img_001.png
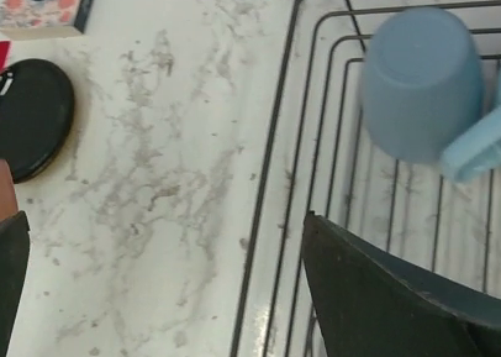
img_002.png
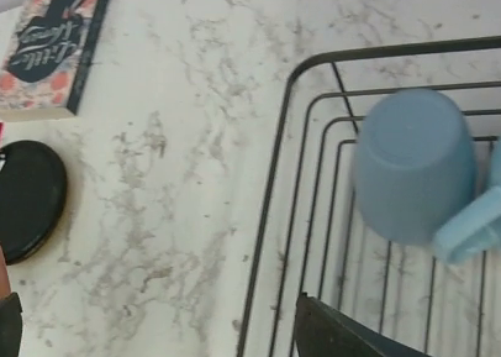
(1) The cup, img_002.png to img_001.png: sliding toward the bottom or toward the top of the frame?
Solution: toward the top
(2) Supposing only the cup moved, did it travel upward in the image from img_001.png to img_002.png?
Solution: no
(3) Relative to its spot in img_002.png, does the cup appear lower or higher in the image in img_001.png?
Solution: higher
